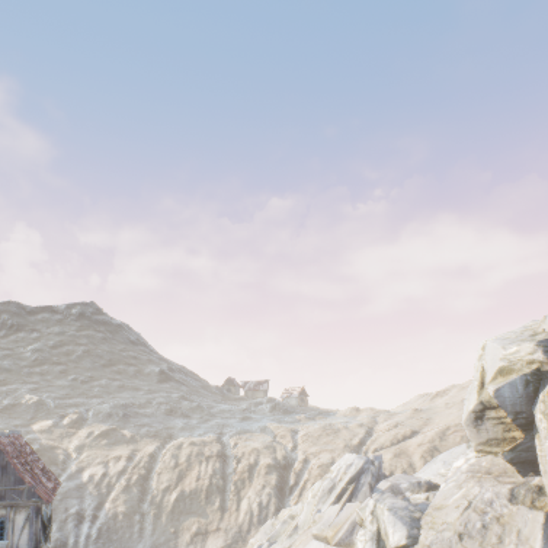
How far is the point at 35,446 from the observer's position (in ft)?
181

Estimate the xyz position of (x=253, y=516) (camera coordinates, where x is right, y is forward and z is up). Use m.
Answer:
(-2.12, 44.71, -25.07)

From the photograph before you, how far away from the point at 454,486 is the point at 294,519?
1618cm

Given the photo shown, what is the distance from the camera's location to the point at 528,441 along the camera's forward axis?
99.0ft

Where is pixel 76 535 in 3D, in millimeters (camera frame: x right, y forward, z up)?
(-19009, 39593, -25222)

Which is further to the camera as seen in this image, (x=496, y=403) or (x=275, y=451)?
(x=275, y=451)

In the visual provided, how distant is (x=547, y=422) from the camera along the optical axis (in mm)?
28188

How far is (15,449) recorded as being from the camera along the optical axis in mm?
19838

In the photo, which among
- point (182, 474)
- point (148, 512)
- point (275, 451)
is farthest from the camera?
point (275, 451)

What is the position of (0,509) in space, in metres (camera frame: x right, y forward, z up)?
(-11.69, 17.35, -10.07)

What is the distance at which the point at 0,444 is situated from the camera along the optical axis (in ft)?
58.6

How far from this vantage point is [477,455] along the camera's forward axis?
3415 centimetres

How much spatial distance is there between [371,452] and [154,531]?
27401mm

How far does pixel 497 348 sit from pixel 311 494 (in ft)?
70.2

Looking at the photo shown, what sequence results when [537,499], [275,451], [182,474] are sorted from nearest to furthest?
1. [537,499]
2. [182,474]
3. [275,451]

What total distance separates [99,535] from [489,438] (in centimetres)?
3517

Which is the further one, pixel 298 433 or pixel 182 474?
pixel 298 433

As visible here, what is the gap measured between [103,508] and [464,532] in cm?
3502

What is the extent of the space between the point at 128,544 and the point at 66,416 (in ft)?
118

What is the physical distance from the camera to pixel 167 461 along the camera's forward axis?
5500 cm

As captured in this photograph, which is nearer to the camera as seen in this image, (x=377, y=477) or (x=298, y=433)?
(x=377, y=477)

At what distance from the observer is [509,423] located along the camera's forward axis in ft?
106

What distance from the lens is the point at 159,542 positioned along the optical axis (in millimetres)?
40732
